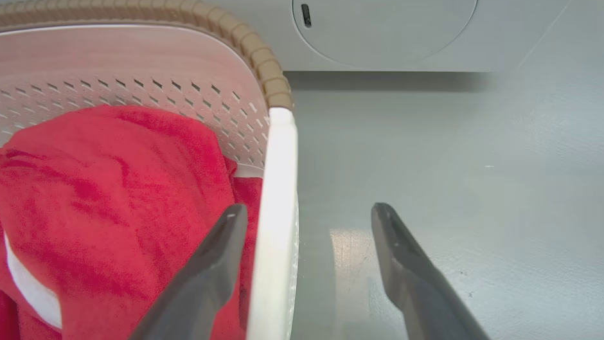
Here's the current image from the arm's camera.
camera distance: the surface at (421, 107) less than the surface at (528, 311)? No
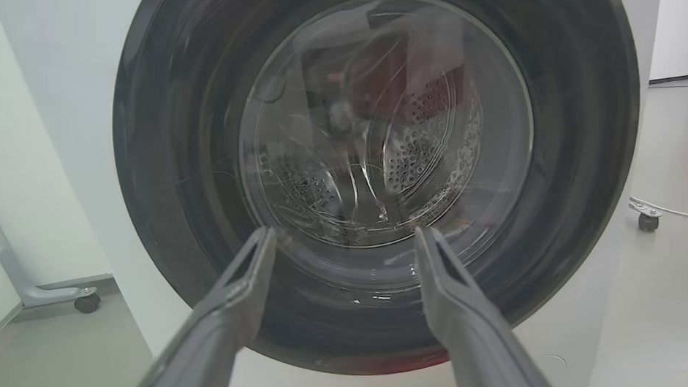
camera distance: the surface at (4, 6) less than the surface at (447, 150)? Yes
